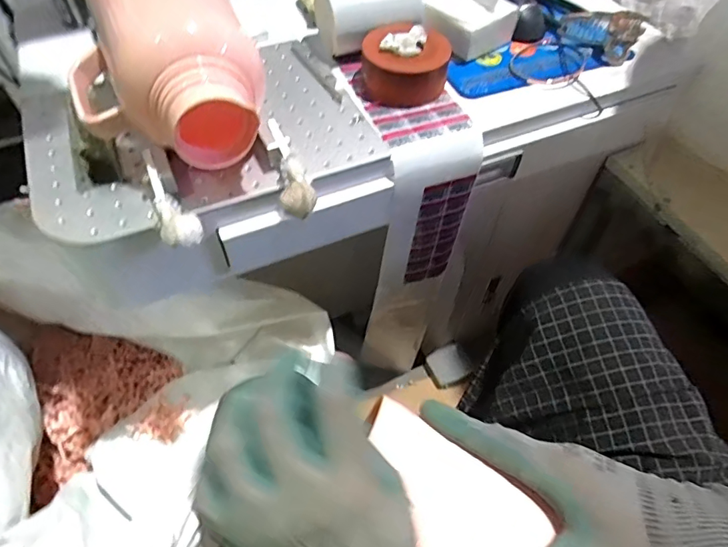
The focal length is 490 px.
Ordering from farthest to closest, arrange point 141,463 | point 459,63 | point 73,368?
point 73,368 > point 141,463 > point 459,63

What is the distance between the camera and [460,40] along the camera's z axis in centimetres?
59.0

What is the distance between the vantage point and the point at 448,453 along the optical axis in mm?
330

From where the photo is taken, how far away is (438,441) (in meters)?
0.334

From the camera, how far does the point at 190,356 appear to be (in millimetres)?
837

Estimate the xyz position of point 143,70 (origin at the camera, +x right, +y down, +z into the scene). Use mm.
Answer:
(-185, -170, 409)

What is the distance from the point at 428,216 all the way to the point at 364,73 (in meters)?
0.184

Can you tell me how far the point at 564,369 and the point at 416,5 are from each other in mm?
442

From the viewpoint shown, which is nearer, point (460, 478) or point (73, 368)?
point (460, 478)

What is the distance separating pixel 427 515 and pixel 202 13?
435 millimetres

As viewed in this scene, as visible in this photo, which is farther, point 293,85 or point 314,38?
point 314,38

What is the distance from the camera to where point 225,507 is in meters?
0.228

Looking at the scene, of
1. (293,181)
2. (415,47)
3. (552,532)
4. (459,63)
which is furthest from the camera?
(459,63)

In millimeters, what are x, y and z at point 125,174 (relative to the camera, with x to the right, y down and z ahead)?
(-234, -97, 478)

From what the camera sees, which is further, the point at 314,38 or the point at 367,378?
the point at 367,378

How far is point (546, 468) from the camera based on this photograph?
12.01 inches

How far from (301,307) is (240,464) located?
1.658 feet

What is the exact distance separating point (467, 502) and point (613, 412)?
21.5cm

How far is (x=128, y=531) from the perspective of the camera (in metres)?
0.653

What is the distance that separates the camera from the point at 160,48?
1.353 ft

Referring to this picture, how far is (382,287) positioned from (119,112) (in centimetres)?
38.9

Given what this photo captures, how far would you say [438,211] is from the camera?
0.585m

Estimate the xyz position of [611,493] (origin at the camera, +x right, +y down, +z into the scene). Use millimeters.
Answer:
(148, 132, 291)
